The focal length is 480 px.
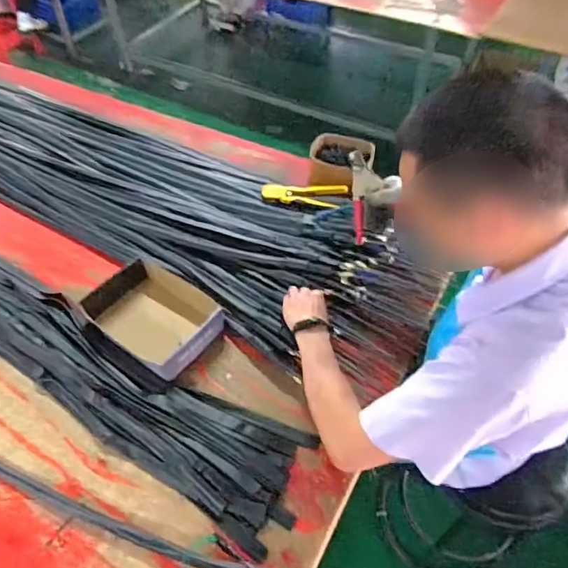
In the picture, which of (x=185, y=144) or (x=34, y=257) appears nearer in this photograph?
(x=34, y=257)

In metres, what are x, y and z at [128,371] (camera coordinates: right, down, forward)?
(-0.306, 0.173, 0.923)

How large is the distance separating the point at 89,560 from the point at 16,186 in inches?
41.81

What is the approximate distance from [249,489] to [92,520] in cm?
26.5

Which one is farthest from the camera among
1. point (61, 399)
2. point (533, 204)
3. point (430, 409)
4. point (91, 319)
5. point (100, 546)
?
point (91, 319)

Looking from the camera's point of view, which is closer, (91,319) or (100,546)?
(100,546)

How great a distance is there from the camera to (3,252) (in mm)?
1160

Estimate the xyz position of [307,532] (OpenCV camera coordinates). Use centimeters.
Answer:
(3.7, 40.4, 76.9)

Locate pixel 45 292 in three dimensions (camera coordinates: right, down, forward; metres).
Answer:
(-0.534, 0.019, 1.046)

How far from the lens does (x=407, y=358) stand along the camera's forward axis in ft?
3.112

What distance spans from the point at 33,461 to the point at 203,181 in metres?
0.788

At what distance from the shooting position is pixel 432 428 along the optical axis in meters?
0.619

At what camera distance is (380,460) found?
67.3cm

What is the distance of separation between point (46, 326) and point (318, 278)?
1.921 ft

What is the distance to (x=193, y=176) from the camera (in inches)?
51.79

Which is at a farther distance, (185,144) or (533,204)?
(185,144)

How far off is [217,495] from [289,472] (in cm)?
13.0

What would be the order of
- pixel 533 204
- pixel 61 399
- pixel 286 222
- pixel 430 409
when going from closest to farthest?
1. pixel 533 204
2. pixel 430 409
3. pixel 61 399
4. pixel 286 222

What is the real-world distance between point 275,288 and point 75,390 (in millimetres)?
452

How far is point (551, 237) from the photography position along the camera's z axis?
557 millimetres

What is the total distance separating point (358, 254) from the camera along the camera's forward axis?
1.090 metres

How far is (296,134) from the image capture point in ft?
8.792

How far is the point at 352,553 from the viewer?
151.0 centimetres
